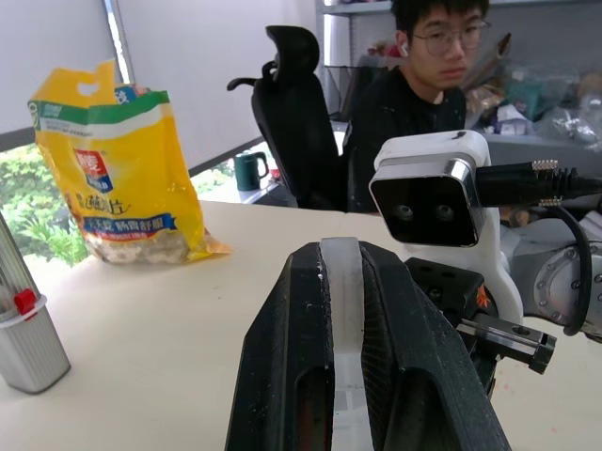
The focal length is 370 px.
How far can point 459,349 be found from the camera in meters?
0.07

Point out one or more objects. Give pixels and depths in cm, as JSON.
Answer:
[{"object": "person", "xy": [424, 84], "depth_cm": 85.9}, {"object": "white plunger", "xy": [340, 309], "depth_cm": 8.4}]

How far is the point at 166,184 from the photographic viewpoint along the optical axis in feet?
1.68

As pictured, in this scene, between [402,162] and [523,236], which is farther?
[523,236]

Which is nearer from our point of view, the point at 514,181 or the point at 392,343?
the point at 392,343

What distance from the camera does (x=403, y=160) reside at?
158mm

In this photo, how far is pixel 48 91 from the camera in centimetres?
48.7

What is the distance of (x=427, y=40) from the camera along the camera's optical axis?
78.9 cm

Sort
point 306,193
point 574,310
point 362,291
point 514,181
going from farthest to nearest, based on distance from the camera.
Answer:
point 306,193, point 574,310, point 514,181, point 362,291

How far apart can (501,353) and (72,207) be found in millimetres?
562

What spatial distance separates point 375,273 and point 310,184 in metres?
0.95

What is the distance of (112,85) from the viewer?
0.43 m

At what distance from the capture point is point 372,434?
0.07m

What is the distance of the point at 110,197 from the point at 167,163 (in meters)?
0.09

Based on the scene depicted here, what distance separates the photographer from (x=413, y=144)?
0.16m

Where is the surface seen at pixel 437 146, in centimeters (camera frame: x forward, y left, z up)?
(15.1, -5.6, 3.4)

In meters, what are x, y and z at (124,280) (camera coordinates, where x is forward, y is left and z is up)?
(0.541, 0.257, -0.076)

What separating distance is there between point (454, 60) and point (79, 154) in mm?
747
